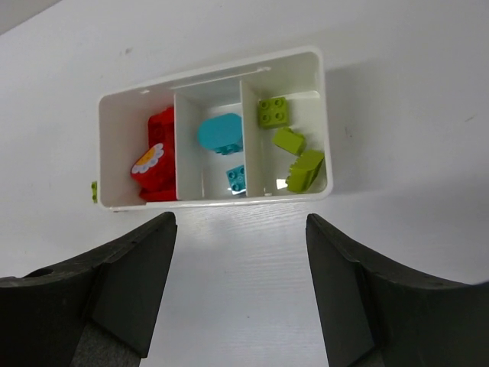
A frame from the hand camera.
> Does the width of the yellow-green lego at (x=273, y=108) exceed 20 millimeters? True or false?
true
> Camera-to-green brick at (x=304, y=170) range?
309 millimeters
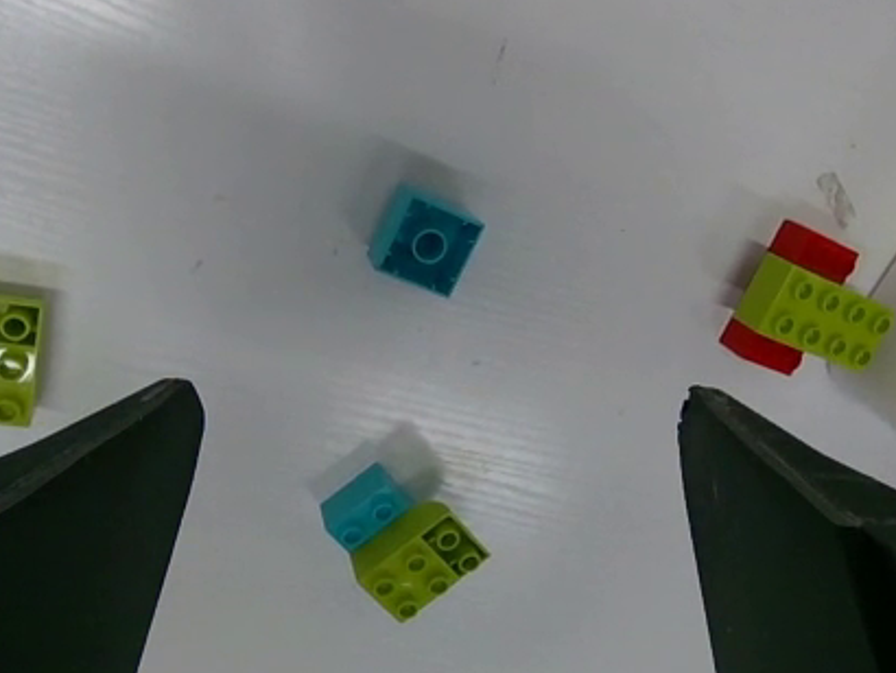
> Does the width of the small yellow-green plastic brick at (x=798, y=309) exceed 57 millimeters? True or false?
false
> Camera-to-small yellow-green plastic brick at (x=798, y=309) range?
355 millimeters
